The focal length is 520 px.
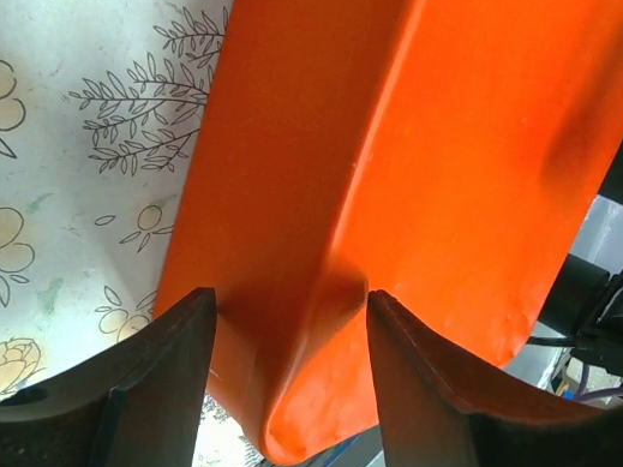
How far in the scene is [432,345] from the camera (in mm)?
97

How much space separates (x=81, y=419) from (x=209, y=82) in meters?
0.115

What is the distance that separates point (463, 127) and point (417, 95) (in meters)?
0.028

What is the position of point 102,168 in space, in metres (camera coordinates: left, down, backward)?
(0.057, -0.018, -0.138)

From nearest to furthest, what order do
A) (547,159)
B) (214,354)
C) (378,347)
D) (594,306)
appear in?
(378,347)
(214,354)
(547,159)
(594,306)

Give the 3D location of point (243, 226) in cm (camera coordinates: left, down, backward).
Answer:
(1.8, -0.2, -13.6)

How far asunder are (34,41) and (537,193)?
6.97 inches

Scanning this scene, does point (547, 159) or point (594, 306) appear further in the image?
point (594, 306)

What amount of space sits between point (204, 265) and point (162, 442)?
6.8 cm

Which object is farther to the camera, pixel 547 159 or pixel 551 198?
pixel 551 198

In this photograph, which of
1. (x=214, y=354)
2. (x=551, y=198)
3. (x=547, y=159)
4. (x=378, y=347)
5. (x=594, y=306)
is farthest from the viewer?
(x=594, y=306)

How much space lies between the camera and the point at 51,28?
113mm

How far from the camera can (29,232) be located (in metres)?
0.130

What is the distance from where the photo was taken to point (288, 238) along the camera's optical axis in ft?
0.415

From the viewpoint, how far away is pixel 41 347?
0.148 meters

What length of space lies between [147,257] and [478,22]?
0.379 feet

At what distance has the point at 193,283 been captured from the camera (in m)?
0.153

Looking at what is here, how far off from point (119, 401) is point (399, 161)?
0.084 meters

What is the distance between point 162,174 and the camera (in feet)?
0.500

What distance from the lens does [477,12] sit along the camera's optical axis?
0.400 feet

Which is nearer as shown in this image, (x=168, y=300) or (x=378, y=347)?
(x=378, y=347)

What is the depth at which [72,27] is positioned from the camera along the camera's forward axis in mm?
117

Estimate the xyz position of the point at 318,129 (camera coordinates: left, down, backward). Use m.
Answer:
(-0.002, -0.024, -0.119)
